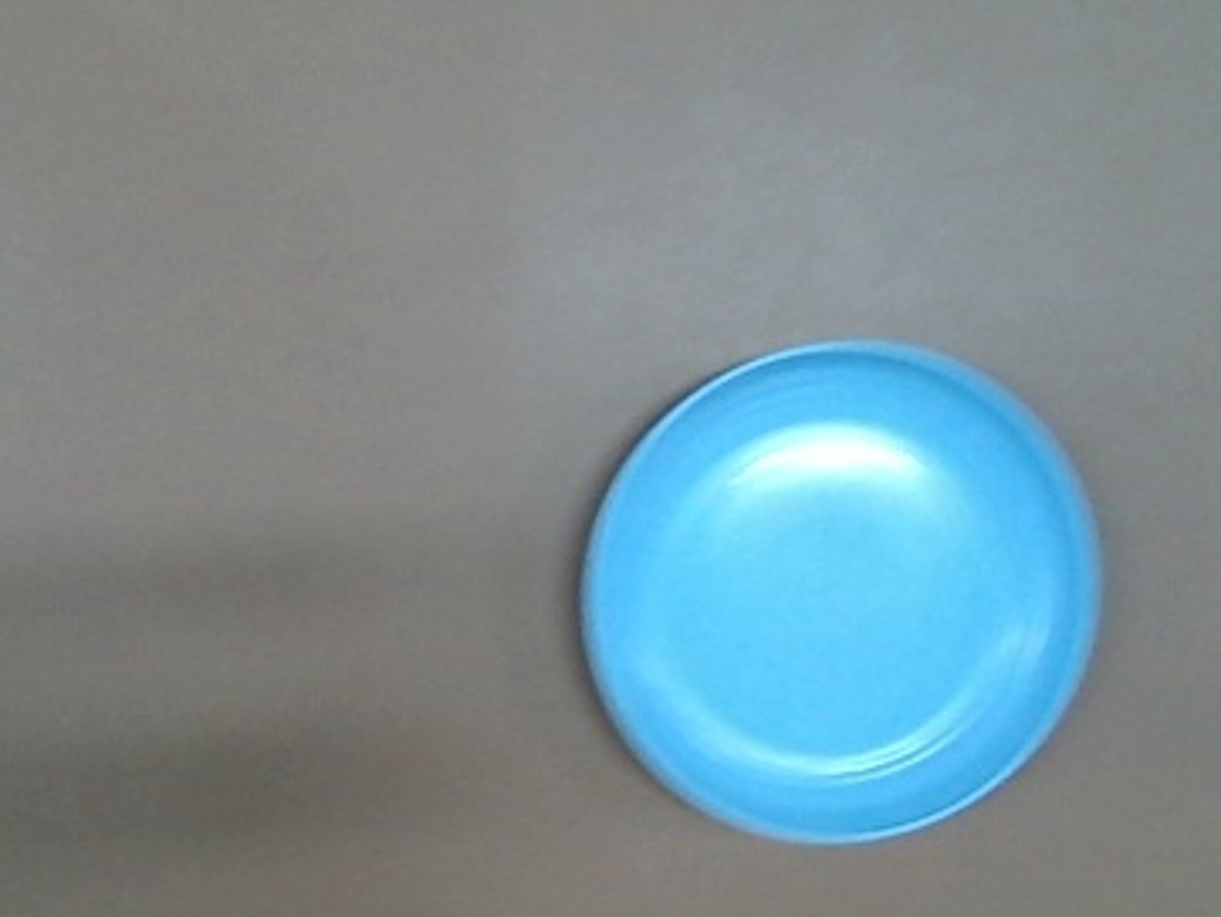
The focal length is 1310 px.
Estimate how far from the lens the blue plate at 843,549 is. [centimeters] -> around 52.5 cm
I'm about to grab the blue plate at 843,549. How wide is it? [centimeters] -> around 19.9 cm
